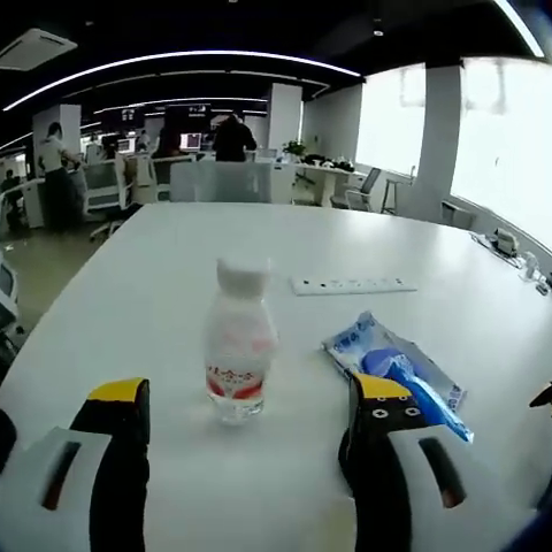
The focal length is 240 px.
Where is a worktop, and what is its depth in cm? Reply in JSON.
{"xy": [162, 265], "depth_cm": 47.4}
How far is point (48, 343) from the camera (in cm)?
25.8
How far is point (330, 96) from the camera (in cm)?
425.1
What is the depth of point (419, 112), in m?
2.12
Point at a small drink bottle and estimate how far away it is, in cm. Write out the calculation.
Pixel: (239, 351)
Edges: (204, 341), (277, 341)
Apparent size = 277 − 204 = 73 px
Actual size ≈ 4.9 cm
Distance from the camera = focal length × actual size ÷ apparent size = 240 × 4.9 ÷ 73 = 16.1 cm
